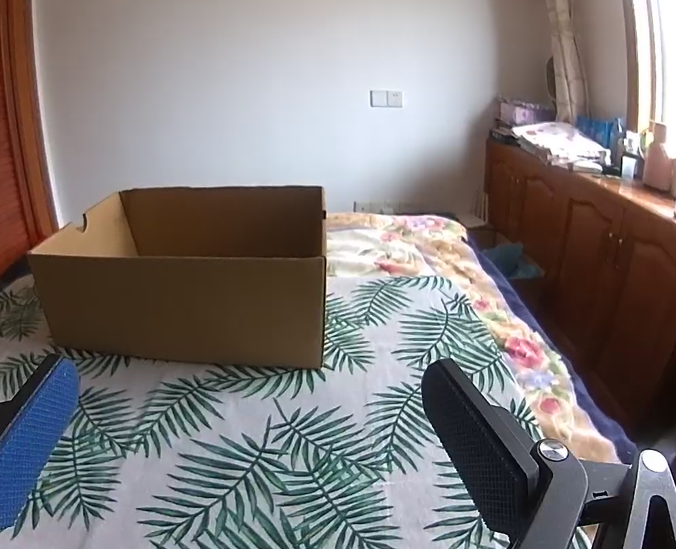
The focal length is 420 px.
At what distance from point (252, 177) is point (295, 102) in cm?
46.5

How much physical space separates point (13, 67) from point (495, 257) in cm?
204.5

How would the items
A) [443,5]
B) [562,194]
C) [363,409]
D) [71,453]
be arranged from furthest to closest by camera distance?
1. [443,5]
2. [562,194]
3. [363,409]
4. [71,453]

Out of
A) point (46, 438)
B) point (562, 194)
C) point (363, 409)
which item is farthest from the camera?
point (562, 194)

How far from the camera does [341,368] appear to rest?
41.3 cm

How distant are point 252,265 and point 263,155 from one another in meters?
1.886

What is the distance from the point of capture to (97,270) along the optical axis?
347mm

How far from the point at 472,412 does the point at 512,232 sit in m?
2.101

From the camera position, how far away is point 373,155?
7.095ft

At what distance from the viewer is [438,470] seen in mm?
300

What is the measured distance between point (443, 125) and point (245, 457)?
2144 millimetres

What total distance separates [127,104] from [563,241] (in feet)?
7.268

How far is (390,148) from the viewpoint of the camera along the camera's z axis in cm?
215.2

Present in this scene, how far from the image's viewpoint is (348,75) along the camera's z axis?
1961mm

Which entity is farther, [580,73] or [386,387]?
[580,73]

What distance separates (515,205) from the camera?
76.18 inches

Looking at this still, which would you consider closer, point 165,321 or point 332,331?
point 165,321

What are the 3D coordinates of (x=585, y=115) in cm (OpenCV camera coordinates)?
(126.7, -72.1, 169.7)

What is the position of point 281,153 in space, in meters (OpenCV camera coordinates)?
(-0.288, -0.631, 2.109)

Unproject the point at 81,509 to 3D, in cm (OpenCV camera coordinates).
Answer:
(-17.6, 18.1, 23.0)

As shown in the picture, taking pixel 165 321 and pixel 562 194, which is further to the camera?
pixel 562 194

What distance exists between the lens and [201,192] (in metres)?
0.551

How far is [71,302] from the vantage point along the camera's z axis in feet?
1.199
